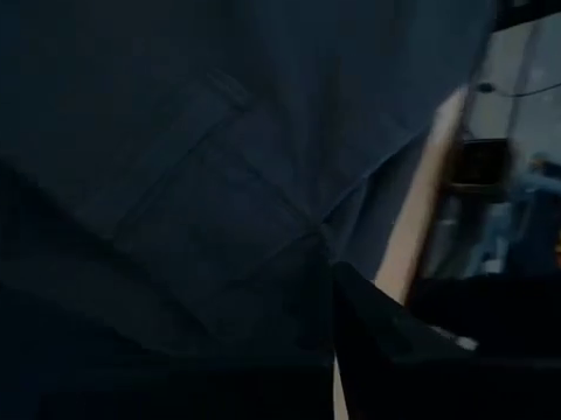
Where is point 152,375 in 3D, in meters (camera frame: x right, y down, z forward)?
(-0.012, 0.015, 0.035)

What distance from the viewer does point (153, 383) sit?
35 mm

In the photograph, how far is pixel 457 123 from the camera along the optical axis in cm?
33.6

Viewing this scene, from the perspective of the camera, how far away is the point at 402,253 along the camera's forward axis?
294 millimetres

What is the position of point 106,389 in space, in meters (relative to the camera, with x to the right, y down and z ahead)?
(-0.016, 0.017, 0.036)

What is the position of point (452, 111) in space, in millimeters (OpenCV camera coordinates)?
(156, -89, 332)

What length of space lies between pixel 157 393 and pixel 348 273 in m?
0.065

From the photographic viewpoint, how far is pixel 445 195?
1.031 ft

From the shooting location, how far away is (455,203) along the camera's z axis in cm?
30.9

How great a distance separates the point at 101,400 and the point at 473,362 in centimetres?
3.6

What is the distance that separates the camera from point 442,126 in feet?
1.059

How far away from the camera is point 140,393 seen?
0.036 metres

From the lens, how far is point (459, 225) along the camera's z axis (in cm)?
30.7

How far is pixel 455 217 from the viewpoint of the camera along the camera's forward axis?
307mm
